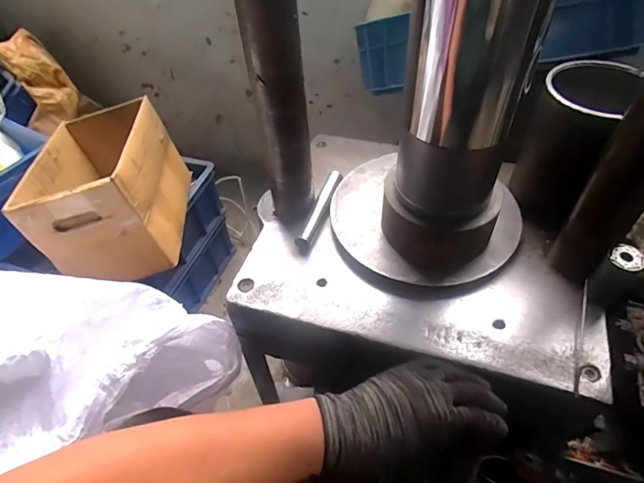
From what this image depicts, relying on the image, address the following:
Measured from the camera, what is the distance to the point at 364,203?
0.640 metres

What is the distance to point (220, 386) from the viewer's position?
56.5 centimetres

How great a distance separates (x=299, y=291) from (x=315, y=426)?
8.30 inches

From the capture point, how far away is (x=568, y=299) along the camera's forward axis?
53.0 centimetres

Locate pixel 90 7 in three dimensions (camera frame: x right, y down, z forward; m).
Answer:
(-0.639, -0.647, 1.186)

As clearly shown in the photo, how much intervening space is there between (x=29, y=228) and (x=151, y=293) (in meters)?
0.213

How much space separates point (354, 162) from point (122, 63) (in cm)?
96.0

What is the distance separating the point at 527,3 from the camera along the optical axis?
34.9 cm

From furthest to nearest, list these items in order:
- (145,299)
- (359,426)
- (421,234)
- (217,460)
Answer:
(145,299) > (421,234) > (359,426) > (217,460)

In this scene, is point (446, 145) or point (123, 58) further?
point (123, 58)

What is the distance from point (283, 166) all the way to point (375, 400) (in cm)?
32.3

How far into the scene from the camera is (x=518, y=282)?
0.556 m

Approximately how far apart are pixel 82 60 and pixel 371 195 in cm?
114.8

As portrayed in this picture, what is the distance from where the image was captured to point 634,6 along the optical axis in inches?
22.56

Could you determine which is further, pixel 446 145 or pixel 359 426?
pixel 446 145

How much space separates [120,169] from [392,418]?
0.532 metres

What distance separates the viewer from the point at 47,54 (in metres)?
1.121

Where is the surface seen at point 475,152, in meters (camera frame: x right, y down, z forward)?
(0.163, -0.094, 0.456)

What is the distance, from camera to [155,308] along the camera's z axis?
66.6cm

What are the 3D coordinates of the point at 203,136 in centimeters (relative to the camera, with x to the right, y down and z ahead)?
(-38.3, -34.0, 139.0)

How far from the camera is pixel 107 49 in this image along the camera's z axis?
1.263 metres

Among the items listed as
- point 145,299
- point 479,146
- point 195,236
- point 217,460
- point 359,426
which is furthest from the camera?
point 195,236

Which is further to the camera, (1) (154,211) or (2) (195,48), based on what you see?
(2) (195,48)
